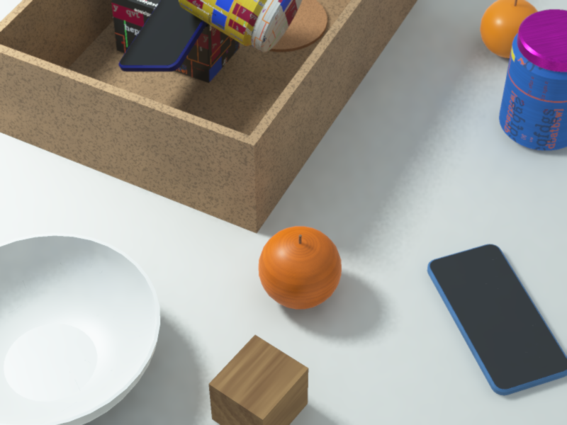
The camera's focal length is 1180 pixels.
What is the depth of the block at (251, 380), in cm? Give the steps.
Physical size ≈ 7.9 cm
Endpoints: (212, 380), (307, 380)
Size in pixels = 307 - 212 = 95 px
Distance from the camera = focal length × physical size / size in pixels = 1180 × 7.9 / 95 = 98.1 cm
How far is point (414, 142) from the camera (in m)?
1.208
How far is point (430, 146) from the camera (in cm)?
120.4
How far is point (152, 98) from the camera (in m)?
1.248
